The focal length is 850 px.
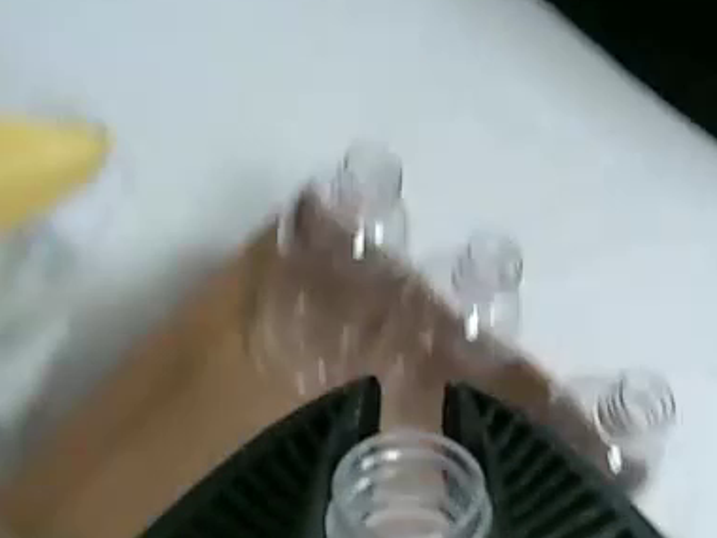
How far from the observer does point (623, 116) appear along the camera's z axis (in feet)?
1.652

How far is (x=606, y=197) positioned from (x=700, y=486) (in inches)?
6.52

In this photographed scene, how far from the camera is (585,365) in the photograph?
0.392 meters

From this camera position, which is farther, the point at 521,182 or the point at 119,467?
the point at 521,182

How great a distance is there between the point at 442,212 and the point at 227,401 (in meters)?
0.152

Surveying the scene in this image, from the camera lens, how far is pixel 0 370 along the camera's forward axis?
329 millimetres

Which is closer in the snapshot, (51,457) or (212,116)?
(51,457)

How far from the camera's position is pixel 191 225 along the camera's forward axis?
387 mm

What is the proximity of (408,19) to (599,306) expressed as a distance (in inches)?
8.14

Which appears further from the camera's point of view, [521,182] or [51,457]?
[521,182]

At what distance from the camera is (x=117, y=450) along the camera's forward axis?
31.6cm

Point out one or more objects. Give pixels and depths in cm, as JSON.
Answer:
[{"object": "box", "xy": [155, 420], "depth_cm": 32.5}]

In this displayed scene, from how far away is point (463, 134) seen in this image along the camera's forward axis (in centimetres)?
46.2

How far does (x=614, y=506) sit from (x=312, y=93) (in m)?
0.373

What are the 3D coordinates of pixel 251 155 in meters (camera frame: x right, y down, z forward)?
(-0.051, -0.054, 0.418)

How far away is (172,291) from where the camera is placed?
0.366 metres

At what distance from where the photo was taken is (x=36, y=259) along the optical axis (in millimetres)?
359

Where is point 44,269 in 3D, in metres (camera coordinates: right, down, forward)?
(-0.125, 0.000, 0.358)
